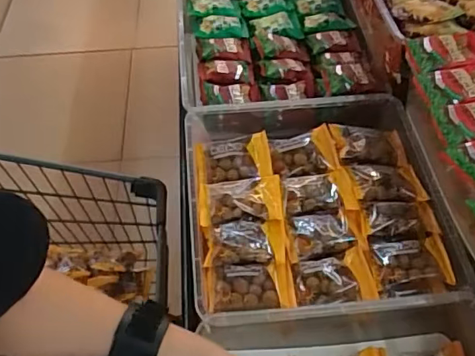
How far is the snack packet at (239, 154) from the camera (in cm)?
63.5
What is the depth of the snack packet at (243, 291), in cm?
54.2
